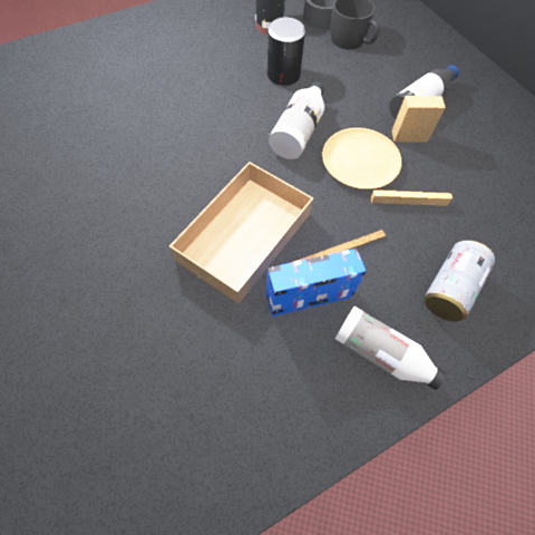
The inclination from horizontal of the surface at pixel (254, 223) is 0 deg.
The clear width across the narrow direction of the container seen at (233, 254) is 0.13 meters.
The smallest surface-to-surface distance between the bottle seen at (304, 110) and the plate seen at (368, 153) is 0.03 meters.
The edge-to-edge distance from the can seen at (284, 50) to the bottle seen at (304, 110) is 0.05 meters.
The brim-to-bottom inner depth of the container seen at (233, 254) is 0.05 meters.
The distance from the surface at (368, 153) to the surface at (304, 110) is 0.15 meters.
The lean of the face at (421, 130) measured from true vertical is 0 deg.
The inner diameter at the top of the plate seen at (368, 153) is 0.15 meters.
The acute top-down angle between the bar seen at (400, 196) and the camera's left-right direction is 2 deg.
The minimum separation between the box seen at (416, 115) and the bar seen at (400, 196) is 0.14 meters.
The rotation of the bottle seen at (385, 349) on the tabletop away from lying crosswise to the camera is 34 deg.
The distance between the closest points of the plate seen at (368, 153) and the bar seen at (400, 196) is 0.01 meters.
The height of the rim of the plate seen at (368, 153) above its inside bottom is 0.01 meters.
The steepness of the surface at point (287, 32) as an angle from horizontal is 2 deg.
